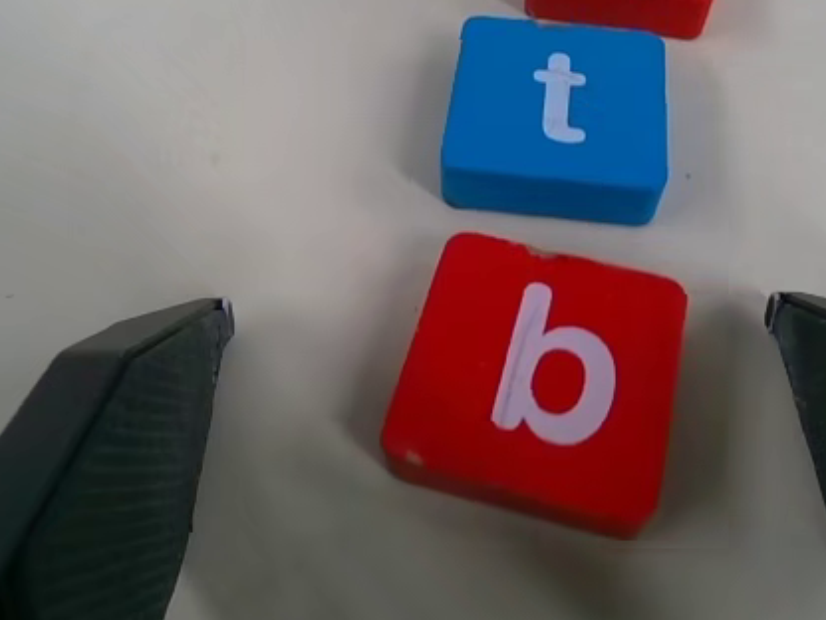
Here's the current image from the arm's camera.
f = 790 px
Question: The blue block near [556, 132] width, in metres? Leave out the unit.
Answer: 0.030

